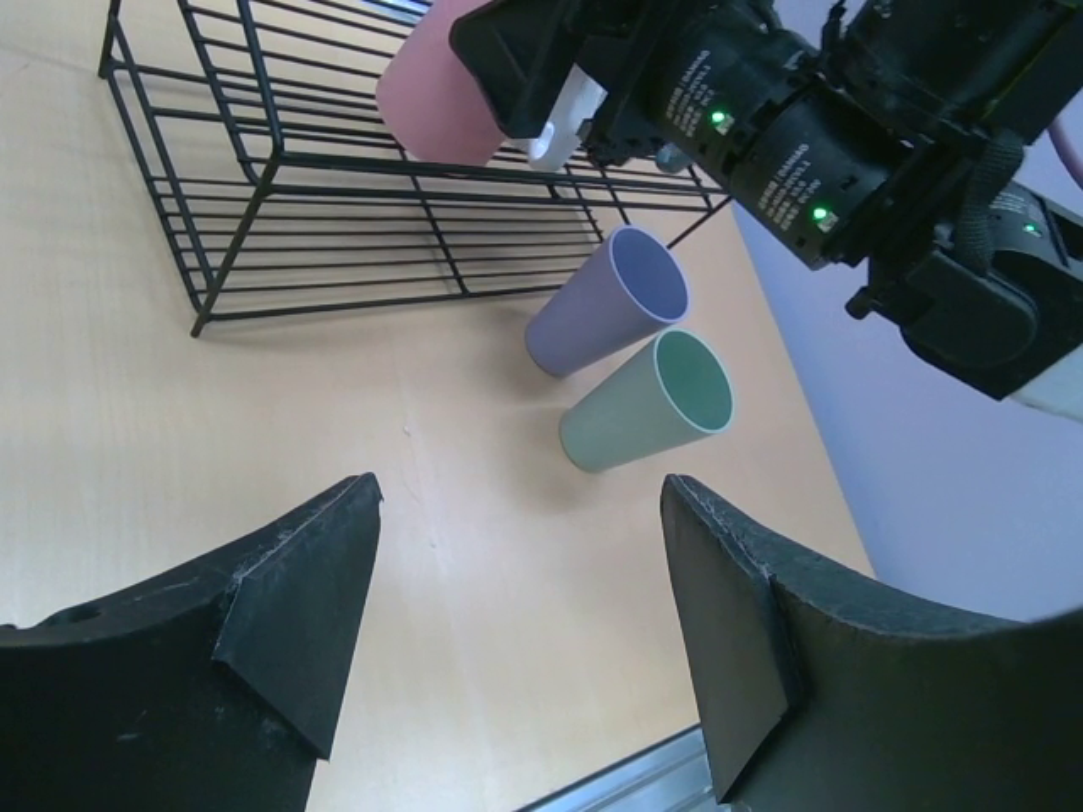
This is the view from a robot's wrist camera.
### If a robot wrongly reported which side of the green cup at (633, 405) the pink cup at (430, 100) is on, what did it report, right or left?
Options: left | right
right

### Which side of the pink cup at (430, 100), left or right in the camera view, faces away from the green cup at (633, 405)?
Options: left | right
left

